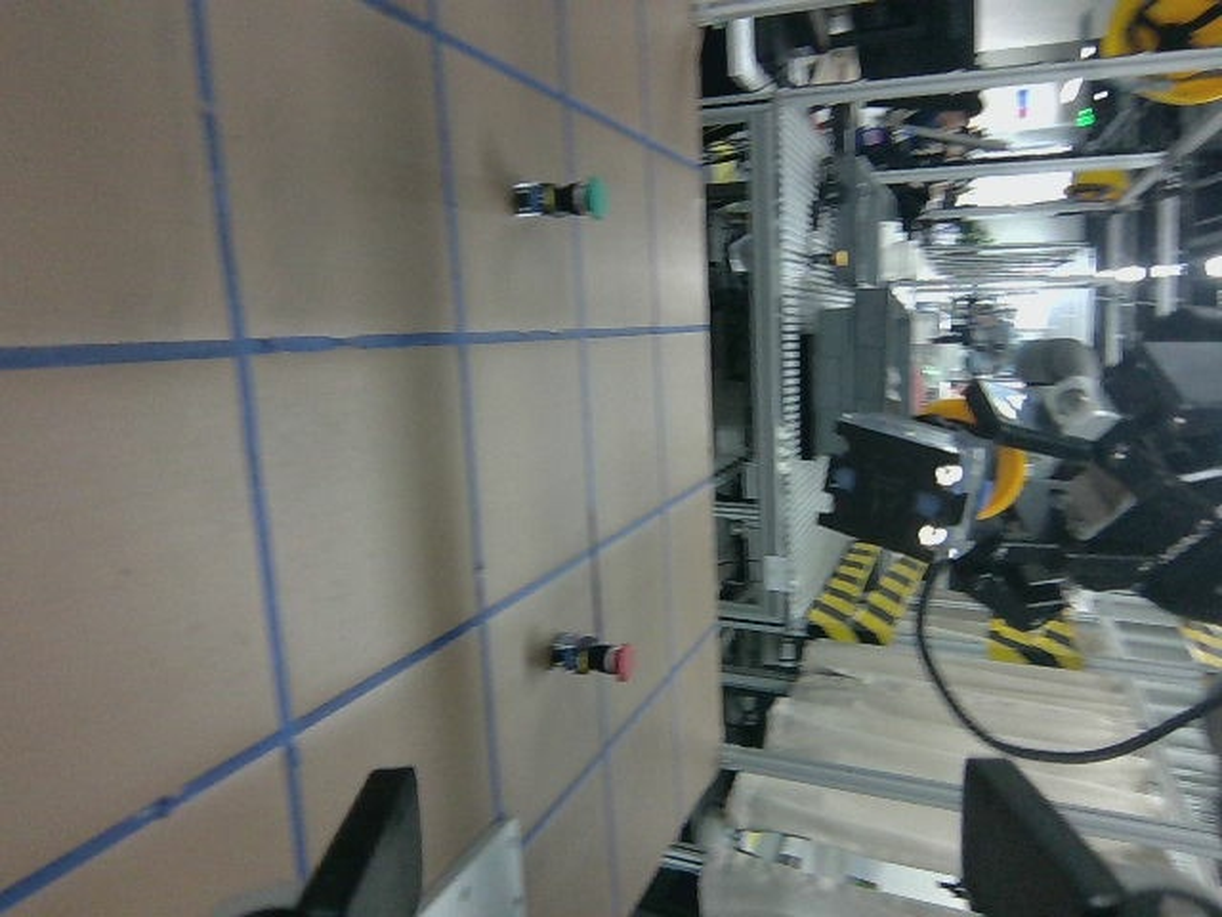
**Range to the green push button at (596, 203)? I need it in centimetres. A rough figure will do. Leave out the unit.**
81

